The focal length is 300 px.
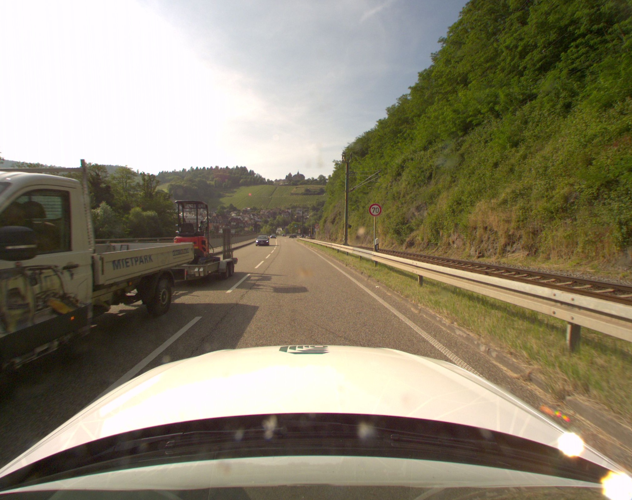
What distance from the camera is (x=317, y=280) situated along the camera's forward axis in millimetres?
9860

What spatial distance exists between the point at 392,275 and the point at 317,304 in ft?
10.8

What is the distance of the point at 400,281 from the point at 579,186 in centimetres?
1142

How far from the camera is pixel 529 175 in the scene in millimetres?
17501

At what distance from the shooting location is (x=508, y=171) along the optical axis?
19.6 m

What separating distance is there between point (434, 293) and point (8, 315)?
20.9 feet

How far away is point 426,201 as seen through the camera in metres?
30.6

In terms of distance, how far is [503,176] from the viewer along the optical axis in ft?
64.7

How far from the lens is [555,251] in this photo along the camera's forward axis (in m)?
14.7

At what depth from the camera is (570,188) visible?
14.4 m

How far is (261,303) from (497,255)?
632 inches

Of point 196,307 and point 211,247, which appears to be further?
point 211,247

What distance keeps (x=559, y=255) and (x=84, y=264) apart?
17.9 m

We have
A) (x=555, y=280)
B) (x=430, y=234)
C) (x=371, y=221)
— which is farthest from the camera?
(x=371, y=221)

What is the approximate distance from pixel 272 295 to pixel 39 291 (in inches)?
191

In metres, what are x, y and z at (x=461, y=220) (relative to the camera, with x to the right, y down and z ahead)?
(10.41, -2.15, 21.88)

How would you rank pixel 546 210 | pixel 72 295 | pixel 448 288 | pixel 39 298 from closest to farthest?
pixel 39 298 < pixel 72 295 < pixel 448 288 < pixel 546 210

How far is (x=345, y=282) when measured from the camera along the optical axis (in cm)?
952

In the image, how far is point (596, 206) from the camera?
41.7ft

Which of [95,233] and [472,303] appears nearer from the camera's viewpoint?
[95,233]

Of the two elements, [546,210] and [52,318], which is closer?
[52,318]

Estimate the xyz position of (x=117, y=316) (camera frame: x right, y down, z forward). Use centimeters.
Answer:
(-290, 94, 421)

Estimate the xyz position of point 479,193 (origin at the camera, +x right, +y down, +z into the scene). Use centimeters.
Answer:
(1116, -387, 2087)
